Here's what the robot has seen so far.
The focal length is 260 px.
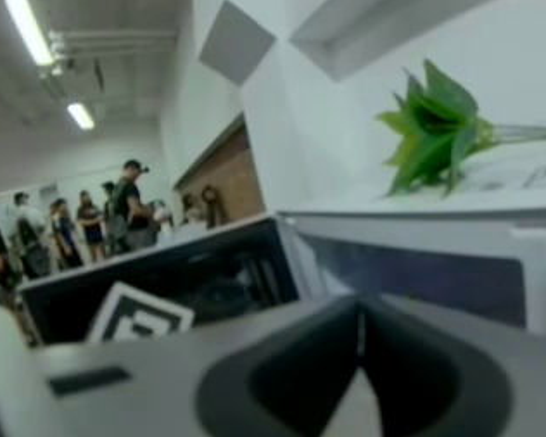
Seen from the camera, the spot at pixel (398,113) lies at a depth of 22.8 centimeters.
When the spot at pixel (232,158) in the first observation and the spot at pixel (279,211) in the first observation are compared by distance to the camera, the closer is the spot at pixel (279,211) in the first observation.
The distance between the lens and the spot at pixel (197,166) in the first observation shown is 312.2 centimeters.
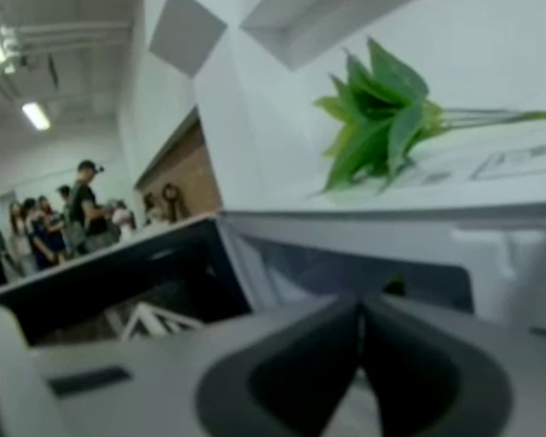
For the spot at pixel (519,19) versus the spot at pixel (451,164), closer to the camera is the spot at pixel (451,164).
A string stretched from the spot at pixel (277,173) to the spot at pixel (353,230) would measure 61.0 centimeters.
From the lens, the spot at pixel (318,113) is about 72.5 centimeters away.
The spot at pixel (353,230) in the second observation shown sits 14.4 centimeters from the camera.
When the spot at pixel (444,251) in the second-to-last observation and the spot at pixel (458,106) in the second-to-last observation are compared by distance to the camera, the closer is the spot at pixel (444,251) in the second-to-last observation.
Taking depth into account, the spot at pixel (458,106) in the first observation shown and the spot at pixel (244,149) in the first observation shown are 165.2 centimeters apart.
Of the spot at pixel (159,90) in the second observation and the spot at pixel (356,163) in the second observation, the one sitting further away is the spot at pixel (159,90) in the second observation.
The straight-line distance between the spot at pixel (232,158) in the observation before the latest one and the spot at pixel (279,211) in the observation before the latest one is 175.6 centimeters.
